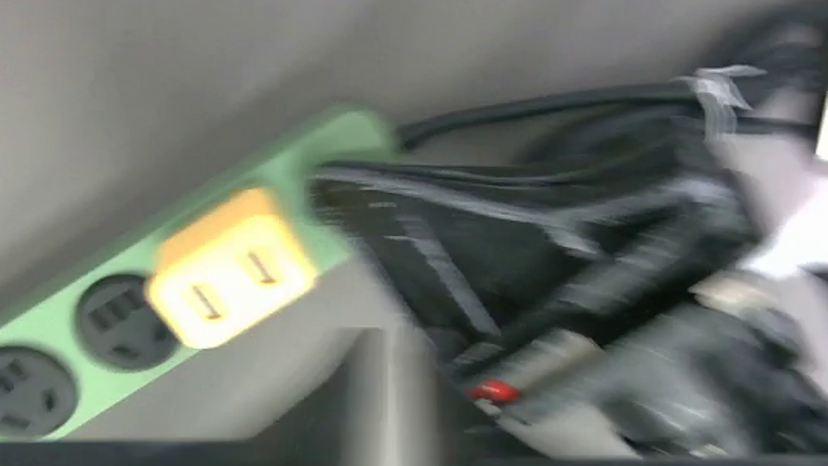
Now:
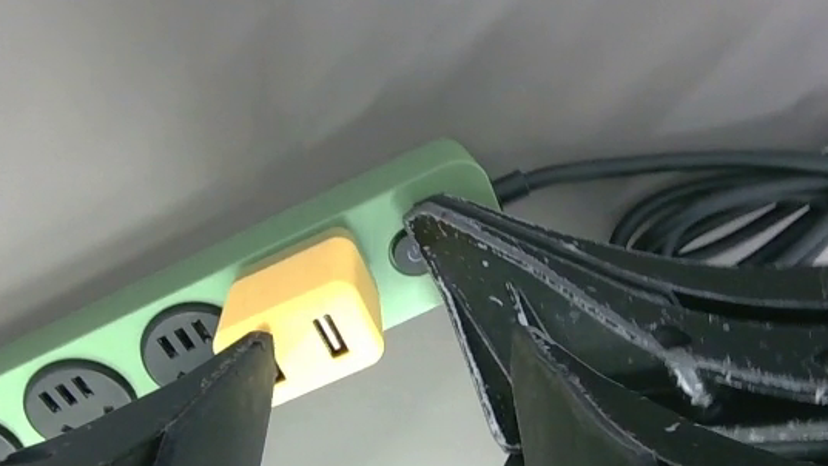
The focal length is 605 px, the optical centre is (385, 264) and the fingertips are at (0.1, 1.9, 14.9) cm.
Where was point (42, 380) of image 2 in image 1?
out of view
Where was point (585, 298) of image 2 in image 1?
[467, 200]
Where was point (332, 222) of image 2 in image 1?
[242, 182]
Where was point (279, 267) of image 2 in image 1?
[203, 222]
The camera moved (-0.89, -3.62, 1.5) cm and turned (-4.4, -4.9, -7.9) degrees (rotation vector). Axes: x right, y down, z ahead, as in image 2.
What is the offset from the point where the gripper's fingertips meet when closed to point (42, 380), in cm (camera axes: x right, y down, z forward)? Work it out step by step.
In image 1: out of view, so can't triangulate
Depth by eye ≈ 19.5 cm
Right of the camera ≈ -11.2 cm
Down from the camera ≈ 3.8 cm
Offset = (right, down, depth) − fingertips = (-11.2, 3.8, 19.5) − (0.1, 1.9, 14.9) = (-11.3, 1.9, 4.6) cm
Between the fingers? no
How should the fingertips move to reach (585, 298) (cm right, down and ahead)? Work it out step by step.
In image 1: (467, 200)
Lens distortion: small
Without the rotation = (467, 200) rotated by (4.4, 4.9, 7.9) degrees = (533, 167)
Disparity in y = 167 − 298 = -131 px
Pixels from centre = 167 − 264 = -97 px
Depth = (focal length × move down − pixels from centre × move ahead) ÷ disparity = (605 × (-3.62) − (-97) × 1.5) ÷ (-131) = (-2190.1 − (-145.5)) ÷ (-131) = -2044.6 ÷ (-131) = 15.6 cm
Right of the camera = (x − centre x) × depth ÷ focal length = (585 − 385) × 15.6 ÷ 605 = 5.2 cm
Down from the camera = (y − centre y) × depth ÷ focal length = (298 − 264) × 15.6 ÷ 605 = 0.9 cm
Offset = (right, down, depth) − fingertips = (5.2, 0.9, 15.6) − (0.1, 1.9, 14.9) = (5.1, -1.0, 0.7) cm
Between the fingers? no
